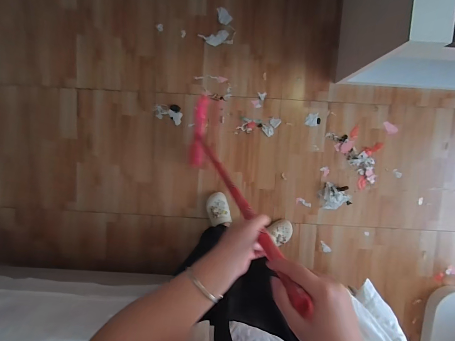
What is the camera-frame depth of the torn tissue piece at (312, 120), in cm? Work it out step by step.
Edges: (304, 120), (320, 120)
Physical size parallel to the image plane ≈ 7.3 cm
Apparent size = 320 - 304 = 16 px
Focal length ≈ 250 px
Distance from the camera = focal length * physical size / apparent size = 250 * 7.3 / 16 = 114.1 cm
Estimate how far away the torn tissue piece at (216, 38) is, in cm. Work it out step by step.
Edges: (198, 36), (227, 31)
Physical size parallel to the image plane ≈ 13.5 cm
Apparent size = sqrt((227 - 198)^2 + (36 - 31)^2) = 29 px
Distance from the camera = focal length * physical size / apparent size = 250 * 13.5 / 29 = 116.4 cm
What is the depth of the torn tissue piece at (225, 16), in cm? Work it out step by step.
Edges: (224, 7), (224, 25)
Physical size parallel to the image plane ≈ 7.9 cm
Apparent size = 25 - 7 = 18 px
Distance from the camera = focal length * physical size / apparent size = 250 * 7.9 / 18 = 109.7 cm
